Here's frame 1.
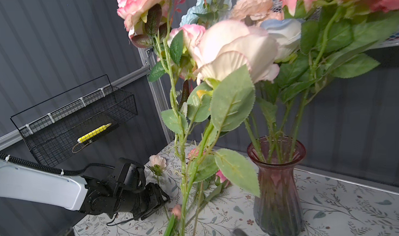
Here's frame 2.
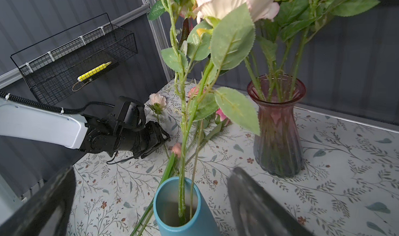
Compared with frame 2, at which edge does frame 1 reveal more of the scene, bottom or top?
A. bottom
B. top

B. top

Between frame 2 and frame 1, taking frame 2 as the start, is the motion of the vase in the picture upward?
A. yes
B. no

B. no

